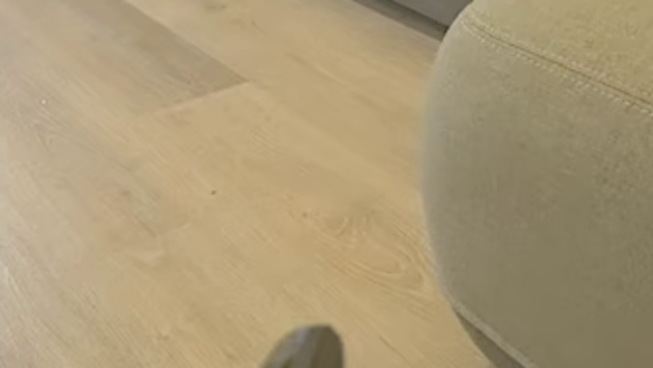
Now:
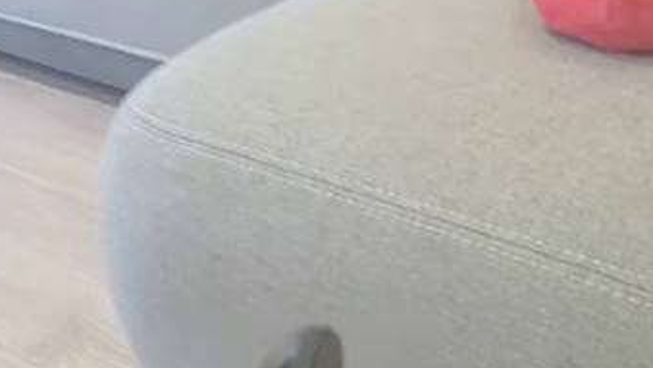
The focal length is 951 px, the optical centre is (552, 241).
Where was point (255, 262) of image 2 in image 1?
[552, 152]
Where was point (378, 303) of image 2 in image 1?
[652, 196]
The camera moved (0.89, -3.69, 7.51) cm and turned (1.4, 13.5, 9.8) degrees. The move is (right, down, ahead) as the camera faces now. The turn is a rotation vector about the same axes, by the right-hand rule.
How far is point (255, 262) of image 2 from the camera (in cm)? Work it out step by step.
Match in image 1: (552, 152)
Lens distortion: small
Without the rotation = (552, 152) rotated by (-1.4, -13.5, -9.8) degrees = (311, 194)
Disparity in y = 194 - 262 = -68 px
Pixels from centre = 194 - 241 = -47 px
Depth = (focal length * move down - pixels from centre * move ahead) / disparity = (951 * (-3.69) - (-47) * 7.51) / (-68) = (-3509.19 - (-352.97)) / (-68) = -3156.22 / (-68) = 46.4 cm
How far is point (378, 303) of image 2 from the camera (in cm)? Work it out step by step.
Match in image 1: (652, 196)
Lens distortion: small
Without the rotation = (652, 196) rotated by (-1.4, -13.5, -9.8) degrees = (421, 222)
Disparity in y = 222 - 303 = -81 px
Pixels from centre = 222 - 241 = -19 px
Depth = (focal length * move down - pixels from centre * move ahead) / disparity = (951 * (-3.69) - (-19) * 7.51) / (-81) = (-3509.19 - (-142.69)) / (-81) = -3366.5 / (-81) = 41.6 cm
